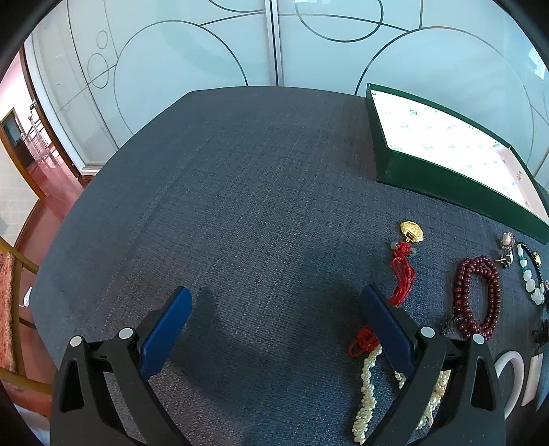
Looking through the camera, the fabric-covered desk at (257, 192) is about 6.6 inches away.
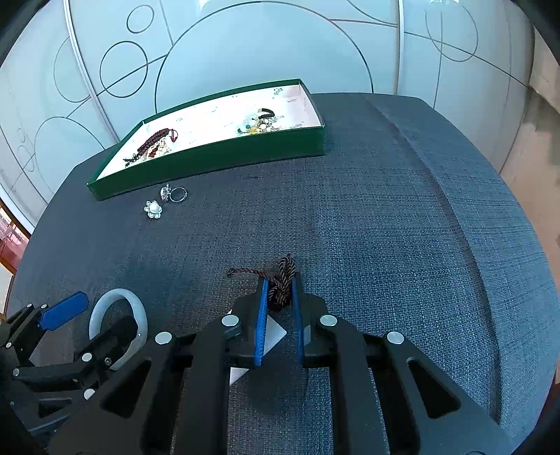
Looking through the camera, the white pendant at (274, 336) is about 4.5 inches away.
